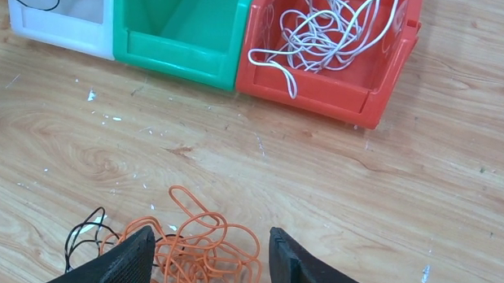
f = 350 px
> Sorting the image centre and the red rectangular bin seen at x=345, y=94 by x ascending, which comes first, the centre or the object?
the centre
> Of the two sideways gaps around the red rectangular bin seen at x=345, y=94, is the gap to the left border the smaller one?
no
